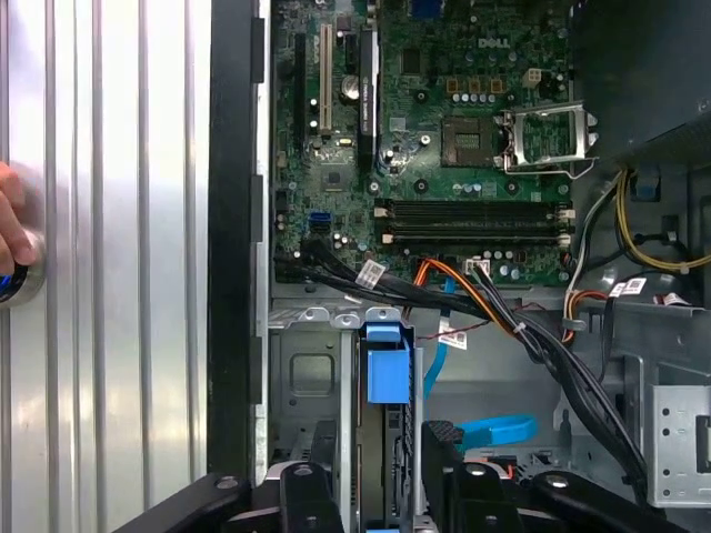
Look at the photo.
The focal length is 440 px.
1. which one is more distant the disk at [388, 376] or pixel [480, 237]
pixel [480, 237]
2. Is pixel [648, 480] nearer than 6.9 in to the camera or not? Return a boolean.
false
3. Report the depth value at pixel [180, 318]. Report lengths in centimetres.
37.6 cm
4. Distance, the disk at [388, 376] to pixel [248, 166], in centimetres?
12.1 cm
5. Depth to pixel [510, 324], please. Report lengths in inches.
12.0 in
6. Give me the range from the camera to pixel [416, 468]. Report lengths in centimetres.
22.2 cm
